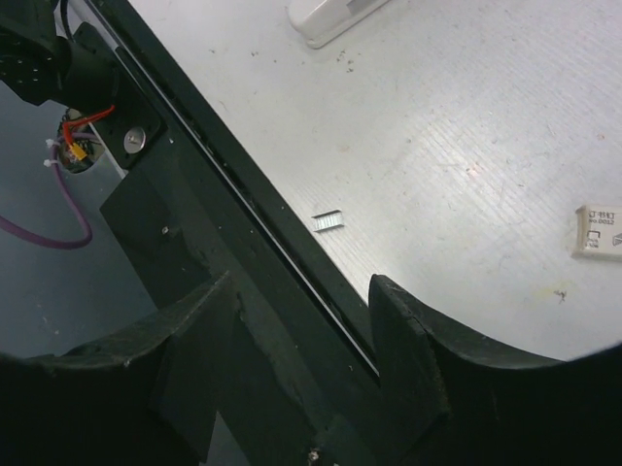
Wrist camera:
Is the spot at pixel (x=328, y=212) less than 400 millimeters out from the lens?
[A] No [B] Yes
Answer:
[B]
Would the spot at pixel (x=162, y=263) be farther from the viewpoint than the spot at pixel (x=431, y=81)?
[A] No [B] Yes
Answer:
[B]
Is the distance from the camera to the spot at pixel (x=526, y=27) greater than the distance to the spot at pixel (x=376, y=35)?
[A] No [B] Yes
Answer:
[A]
Measure the spot at pixel (x=162, y=263) to the spot at pixel (x=263, y=105), straight line.
[A] 88 millimeters [B] 43 millimeters [C] 374 millimeters [D] 181 millimeters
Answer:
[D]
Let me know the depth of the spot at pixel (x=263, y=105).
[A] 349 millimeters [B] 159 millimeters
Answer:
[A]
How far is the spot at pixel (x=526, y=27) away from the spot at pixel (x=328, y=212)?
[A] 194 millimeters [B] 104 millimeters [C] 364 millimeters
Answer:
[A]
The spot at pixel (x=431, y=81) and the spot at pixel (x=358, y=177): distance?
[A] 130 millimeters [B] 185 millimeters [C] 91 millimeters [D] 64 millimeters
Answer:
[C]
